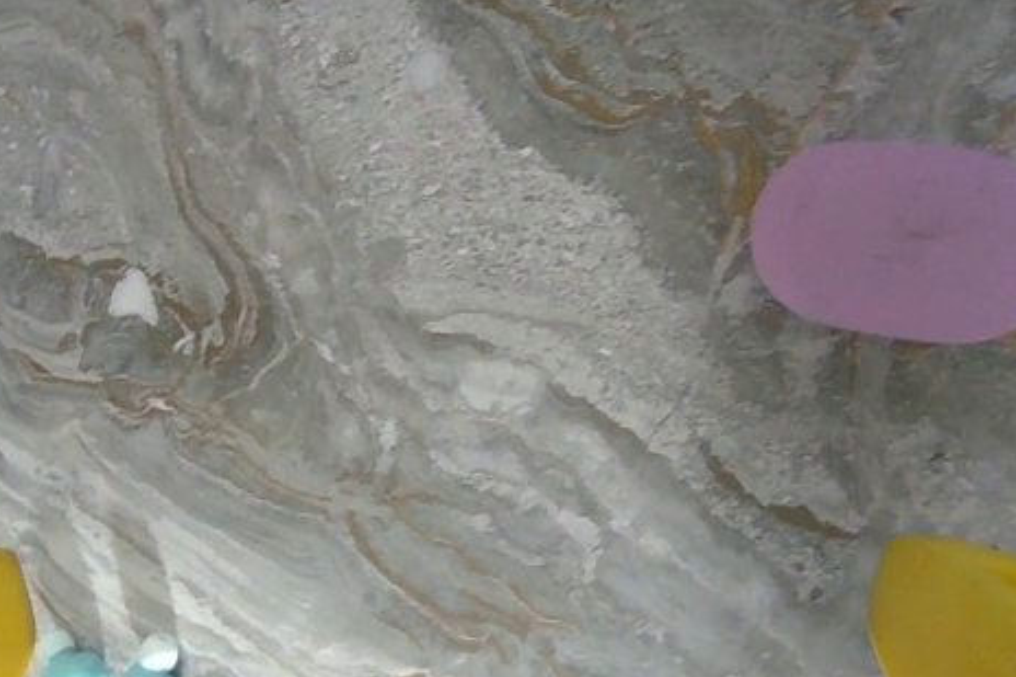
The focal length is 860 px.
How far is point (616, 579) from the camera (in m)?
0.220
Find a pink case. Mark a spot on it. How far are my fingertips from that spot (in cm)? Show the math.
Where the fingertips would meet: pixel (452, 585), depth ~ 9.3 cm
Pink case: pixel (911, 239), depth ~ 17.3 cm
Forward = object depth - fingertip depth = 17.3 - 9.3 = 8.0 cm
Right of the fingertips ~ 9.4 cm
Down from the fingertips ~ -4.0 cm
Total distance = sqrt(forward**2 + right**2 + down**2) = sqrt(8.0**2 + 9.4**2 + (-4.0)**2) = 13.0 cm
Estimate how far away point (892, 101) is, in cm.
20.0
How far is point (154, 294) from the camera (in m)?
0.286
